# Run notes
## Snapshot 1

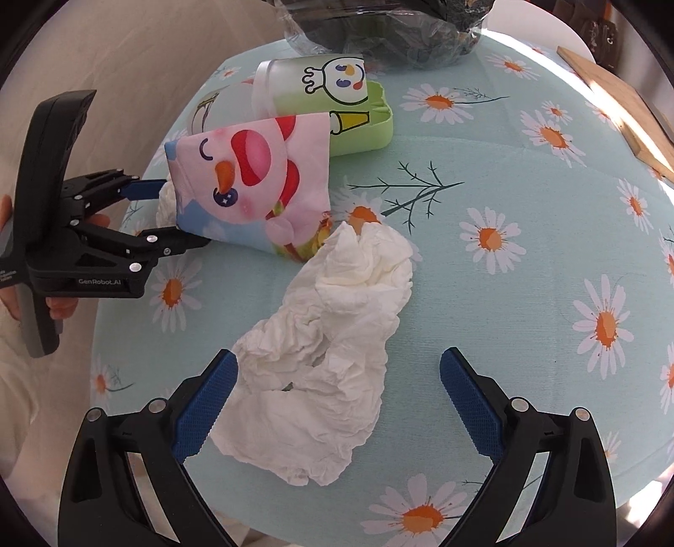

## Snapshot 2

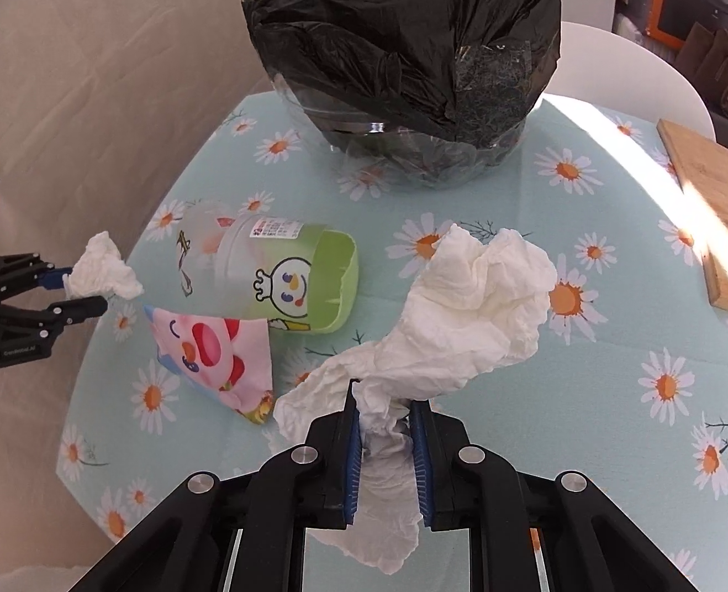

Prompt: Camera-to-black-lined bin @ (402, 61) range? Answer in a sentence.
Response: The black-lined bin @ (402, 61) sits 14.3 centimeters from the camera.

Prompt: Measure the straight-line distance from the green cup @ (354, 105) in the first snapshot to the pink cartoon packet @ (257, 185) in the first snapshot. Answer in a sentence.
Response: The Euclidean distance from the green cup @ (354, 105) in the first snapshot to the pink cartoon packet @ (257, 185) in the first snapshot measures 6.3 centimeters.

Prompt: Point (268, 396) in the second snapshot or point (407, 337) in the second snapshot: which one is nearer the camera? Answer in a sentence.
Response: Comparing point (268, 396) in the second snapshot and point (407, 337) in the second snapshot, the smaller distance from the camera belongs to point (407, 337) in the second snapshot.

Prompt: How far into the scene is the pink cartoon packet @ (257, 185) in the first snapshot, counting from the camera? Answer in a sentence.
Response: The pink cartoon packet @ (257, 185) in the first snapshot has a depth from the camera of 11.4 centimeters.

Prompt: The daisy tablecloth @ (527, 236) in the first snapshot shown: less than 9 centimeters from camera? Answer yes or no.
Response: No.

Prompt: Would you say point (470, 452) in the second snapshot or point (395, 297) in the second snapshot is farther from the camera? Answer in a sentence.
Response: In terms of distance to the camera, between point (470, 452) in the second snapshot and point (395, 297) in the second snapshot the larger belongs to point (395, 297) in the second snapshot.

